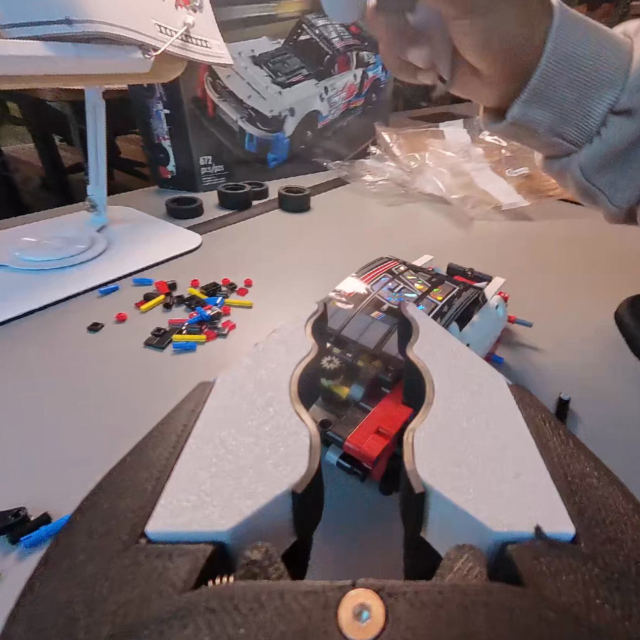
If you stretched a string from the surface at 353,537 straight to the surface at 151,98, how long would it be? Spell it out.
Five hundred fifty millimetres.
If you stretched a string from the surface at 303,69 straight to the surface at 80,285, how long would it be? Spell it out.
Four hundred thirty-eight millimetres.
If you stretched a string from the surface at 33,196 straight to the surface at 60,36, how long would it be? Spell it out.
Two thousand one hundred eighty-three millimetres.
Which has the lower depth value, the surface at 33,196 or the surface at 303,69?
The surface at 303,69.
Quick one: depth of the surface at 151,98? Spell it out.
Five hundred twenty-nine millimetres.
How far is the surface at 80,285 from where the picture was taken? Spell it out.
Three hundred sixty-three millimetres.
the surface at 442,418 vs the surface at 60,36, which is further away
The surface at 60,36.
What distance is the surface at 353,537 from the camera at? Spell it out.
One hundred eighty-two millimetres.
